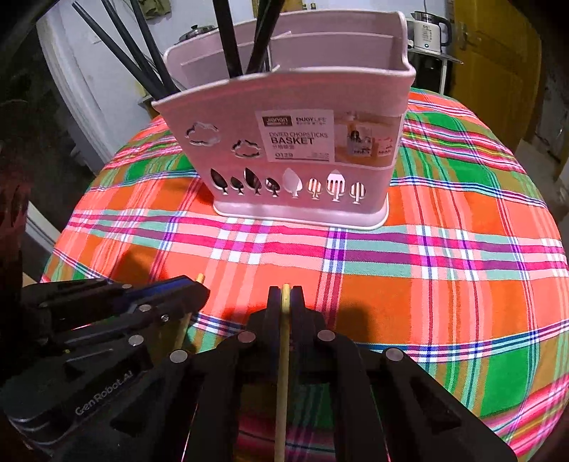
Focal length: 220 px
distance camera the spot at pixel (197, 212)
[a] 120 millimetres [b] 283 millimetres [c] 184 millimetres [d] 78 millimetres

c

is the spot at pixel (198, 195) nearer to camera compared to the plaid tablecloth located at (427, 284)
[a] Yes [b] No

b

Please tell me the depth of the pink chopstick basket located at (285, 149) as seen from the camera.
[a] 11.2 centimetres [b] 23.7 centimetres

a

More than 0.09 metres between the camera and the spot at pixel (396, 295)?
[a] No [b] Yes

b

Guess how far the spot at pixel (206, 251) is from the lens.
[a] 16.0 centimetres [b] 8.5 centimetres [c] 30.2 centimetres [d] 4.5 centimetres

a

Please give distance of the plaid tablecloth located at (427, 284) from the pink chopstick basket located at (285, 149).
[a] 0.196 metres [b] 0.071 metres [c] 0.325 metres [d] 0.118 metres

d

